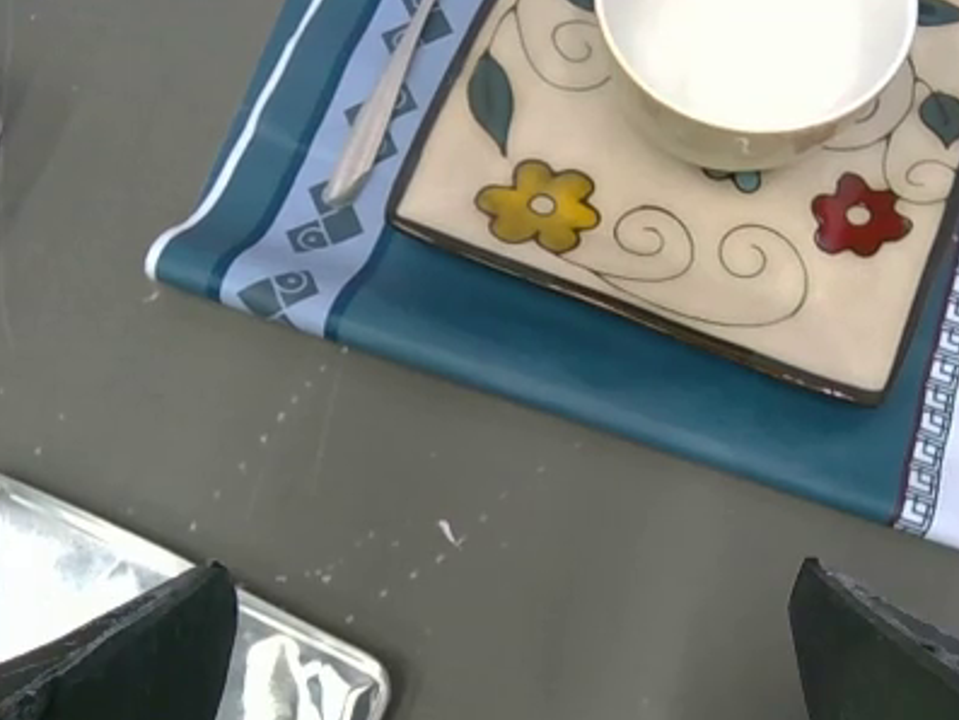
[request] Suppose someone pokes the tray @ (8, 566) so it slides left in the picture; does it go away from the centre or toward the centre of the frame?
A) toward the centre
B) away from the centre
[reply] B
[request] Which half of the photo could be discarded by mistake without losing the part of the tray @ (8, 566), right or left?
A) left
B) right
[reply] B
